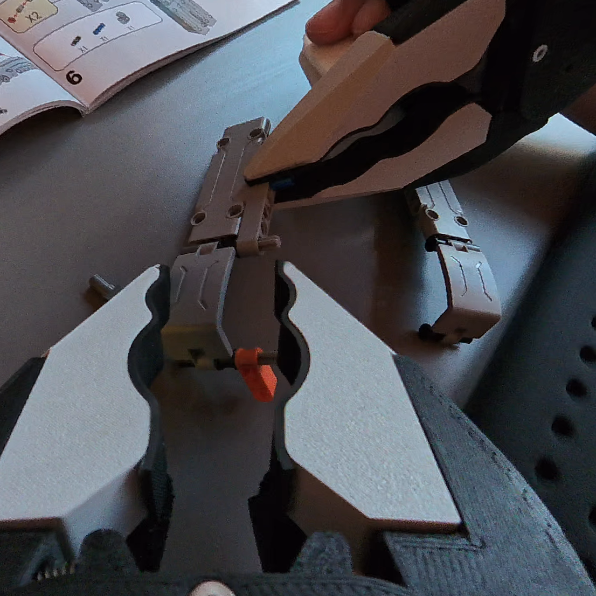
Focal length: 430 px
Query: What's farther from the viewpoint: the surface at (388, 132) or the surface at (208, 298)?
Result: surface at (388, 132)
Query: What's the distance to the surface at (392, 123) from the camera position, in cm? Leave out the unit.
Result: 19.2
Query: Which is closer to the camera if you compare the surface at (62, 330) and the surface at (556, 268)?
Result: surface at (62, 330)
